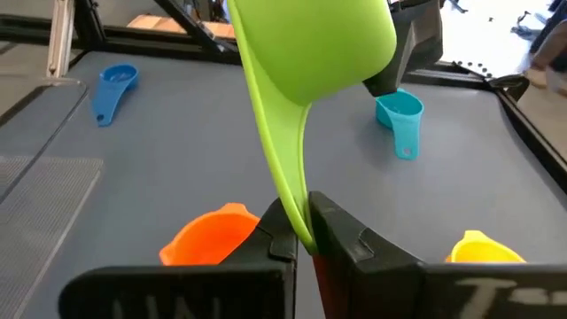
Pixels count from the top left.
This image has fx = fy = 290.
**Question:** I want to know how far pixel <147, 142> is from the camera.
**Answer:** Looking through the camera, pixel <147, 142> is about 372 millimetres away.

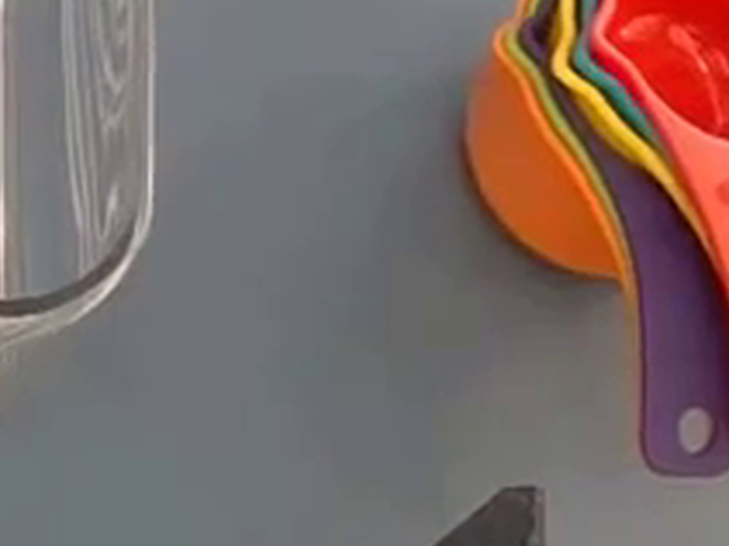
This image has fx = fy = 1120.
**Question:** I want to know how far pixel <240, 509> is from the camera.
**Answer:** Looking through the camera, pixel <240, 509> is about 253 millimetres away.

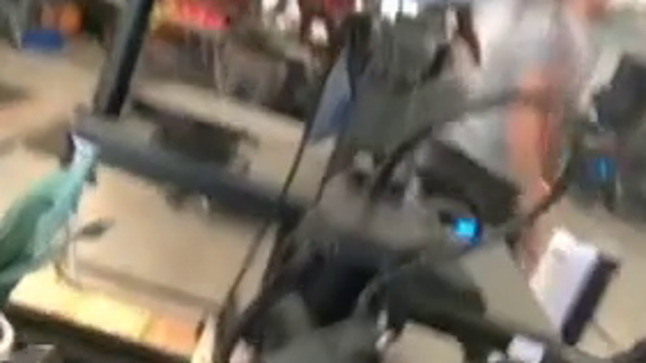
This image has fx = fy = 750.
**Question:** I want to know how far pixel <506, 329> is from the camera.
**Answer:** Looking through the camera, pixel <506, 329> is about 1035 millimetres away.

